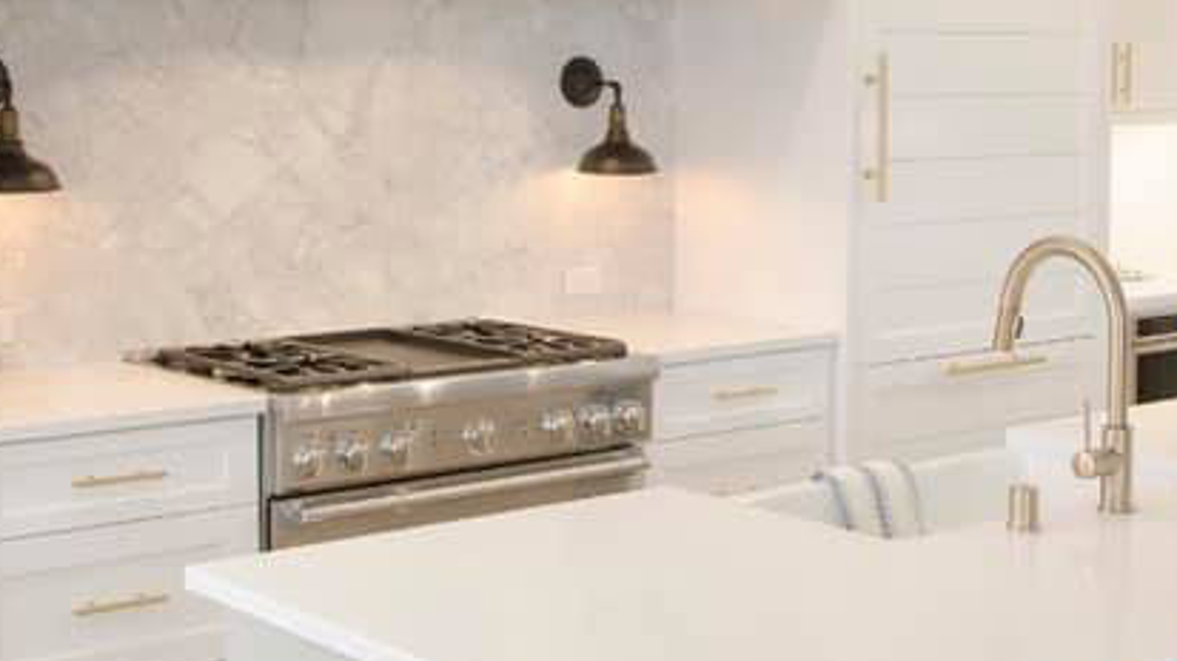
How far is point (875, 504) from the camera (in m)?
2.684
